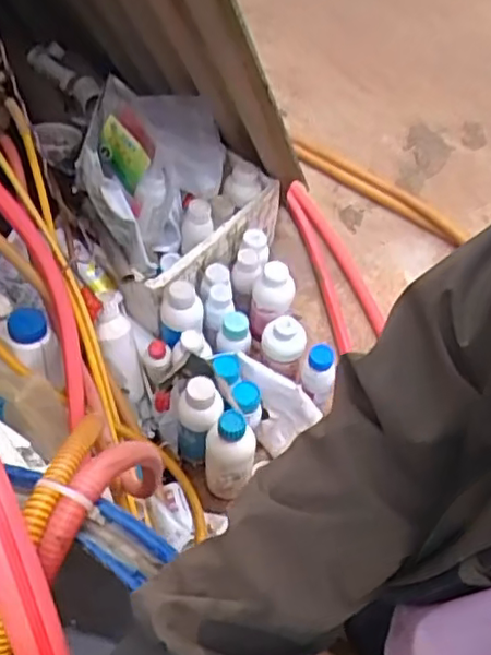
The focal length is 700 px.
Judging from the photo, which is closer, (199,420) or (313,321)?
(199,420)

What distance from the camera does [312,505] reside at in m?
0.371

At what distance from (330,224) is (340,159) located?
23.8 cm

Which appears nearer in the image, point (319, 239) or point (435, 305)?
point (435, 305)

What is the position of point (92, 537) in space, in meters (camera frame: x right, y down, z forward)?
(-0.113, 0.155, 0.505)

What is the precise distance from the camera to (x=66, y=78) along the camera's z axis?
171.3 cm

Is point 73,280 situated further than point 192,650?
Yes

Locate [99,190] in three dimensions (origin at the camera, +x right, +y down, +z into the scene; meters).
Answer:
(-0.264, -0.247, 1.284)

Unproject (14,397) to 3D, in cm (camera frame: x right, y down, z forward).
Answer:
(-38.9, 11.9, 117.0)

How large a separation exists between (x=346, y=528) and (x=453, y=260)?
0.502ft

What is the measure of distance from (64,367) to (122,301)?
0.209 m

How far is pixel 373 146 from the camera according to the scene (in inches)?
76.14

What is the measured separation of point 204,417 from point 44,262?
396mm

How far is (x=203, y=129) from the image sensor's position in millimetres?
1484

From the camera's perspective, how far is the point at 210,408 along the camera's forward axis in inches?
49.28

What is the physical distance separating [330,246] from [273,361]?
0.417m

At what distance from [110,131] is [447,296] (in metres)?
1.101

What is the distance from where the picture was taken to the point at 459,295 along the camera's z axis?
337 millimetres

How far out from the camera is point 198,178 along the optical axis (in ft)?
4.859

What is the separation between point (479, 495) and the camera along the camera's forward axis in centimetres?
30.5

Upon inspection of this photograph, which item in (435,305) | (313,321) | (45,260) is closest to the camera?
(435,305)

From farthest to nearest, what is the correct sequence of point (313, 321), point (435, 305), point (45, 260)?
point (313, 321) > point (45, 260) > point (435, 305)

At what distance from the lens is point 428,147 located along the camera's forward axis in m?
1.950
